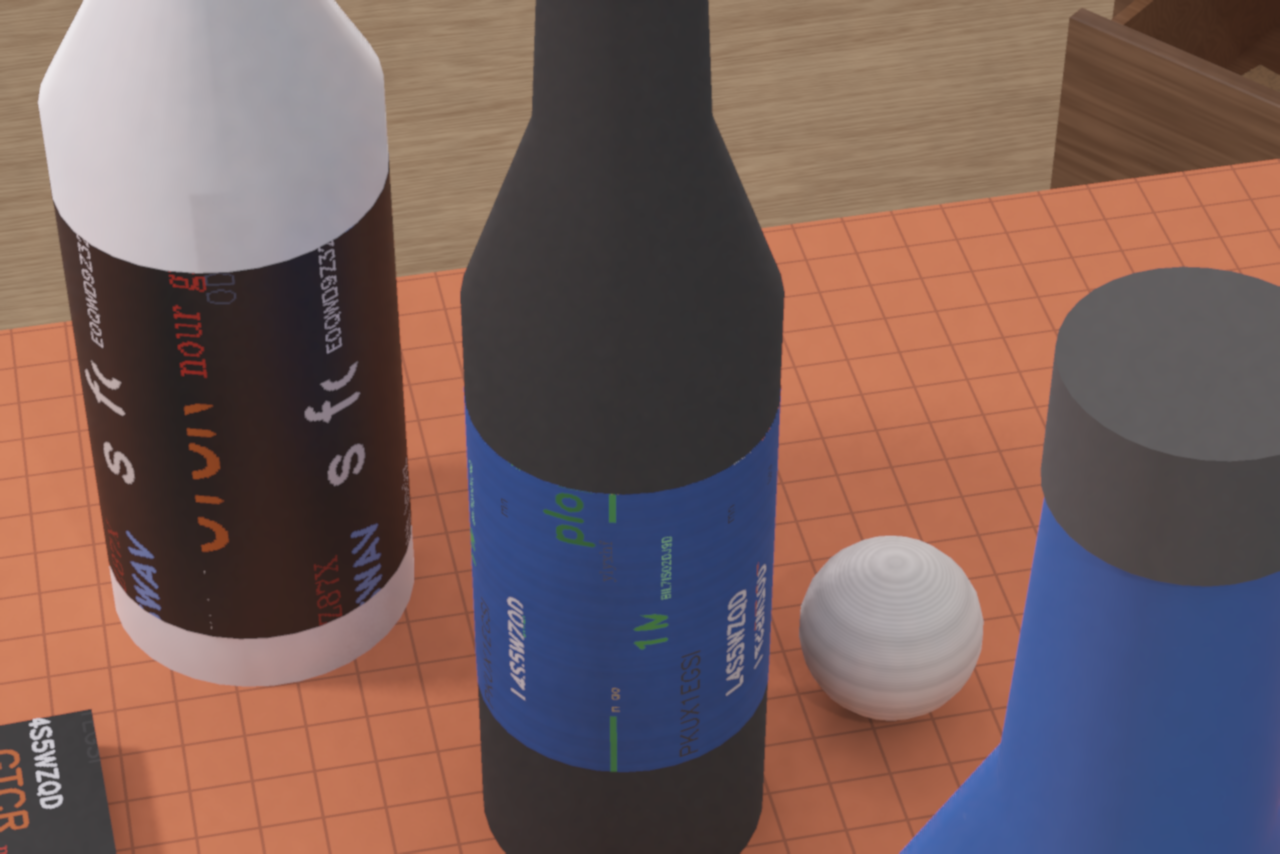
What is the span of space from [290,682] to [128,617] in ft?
0.130

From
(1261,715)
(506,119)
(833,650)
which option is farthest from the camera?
(506,119)

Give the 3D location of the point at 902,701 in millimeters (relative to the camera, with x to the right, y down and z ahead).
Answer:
(56, 58, 667)

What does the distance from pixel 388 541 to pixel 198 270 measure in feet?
0.324

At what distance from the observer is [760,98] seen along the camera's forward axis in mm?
2148

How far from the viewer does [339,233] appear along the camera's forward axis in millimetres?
625

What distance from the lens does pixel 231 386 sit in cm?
63.6

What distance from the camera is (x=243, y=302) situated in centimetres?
62.2

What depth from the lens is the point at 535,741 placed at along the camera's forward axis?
0.625m

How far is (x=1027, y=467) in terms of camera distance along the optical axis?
0.749m

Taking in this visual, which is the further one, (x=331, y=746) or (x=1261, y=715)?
(x=331, y=746)

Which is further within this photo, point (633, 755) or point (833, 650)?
point (833, 650)

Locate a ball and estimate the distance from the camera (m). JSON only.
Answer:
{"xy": [891, 628], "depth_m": 0.661}

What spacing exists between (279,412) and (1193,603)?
13.83 inches

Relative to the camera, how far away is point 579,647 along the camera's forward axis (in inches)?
23.65

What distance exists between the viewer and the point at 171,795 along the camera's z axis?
0.671m

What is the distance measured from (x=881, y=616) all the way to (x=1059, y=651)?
33.1 cm

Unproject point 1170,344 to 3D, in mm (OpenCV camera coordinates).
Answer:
(53, -8, 317)
